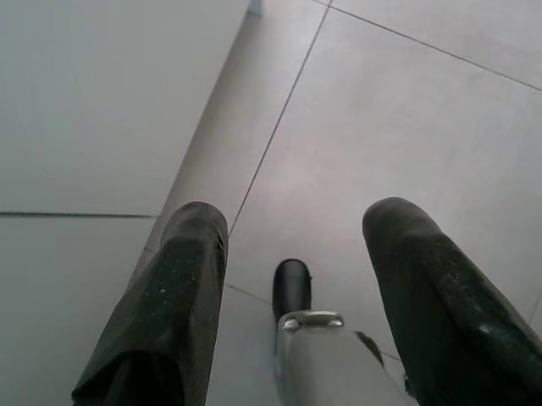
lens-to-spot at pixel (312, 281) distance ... 64.8 cm
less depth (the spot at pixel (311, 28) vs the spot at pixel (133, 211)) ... The spot at pixel (133, 211)
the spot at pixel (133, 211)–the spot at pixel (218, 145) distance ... 22.7 cm
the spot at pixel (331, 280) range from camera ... 64.7 cm
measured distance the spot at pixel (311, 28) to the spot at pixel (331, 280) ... 48.9 cm
